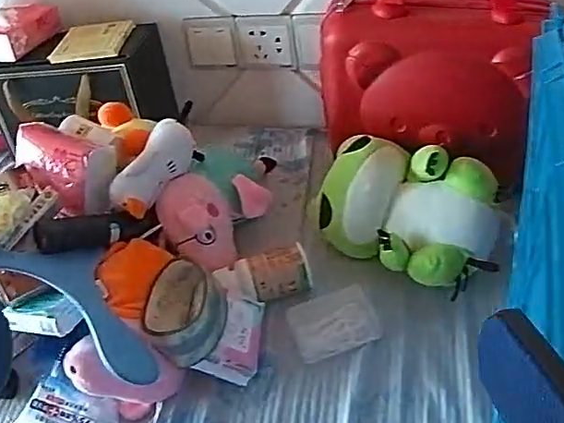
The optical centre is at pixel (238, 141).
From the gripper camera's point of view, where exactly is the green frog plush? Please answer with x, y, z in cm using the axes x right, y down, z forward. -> [19.2, 7.0, 57.2]
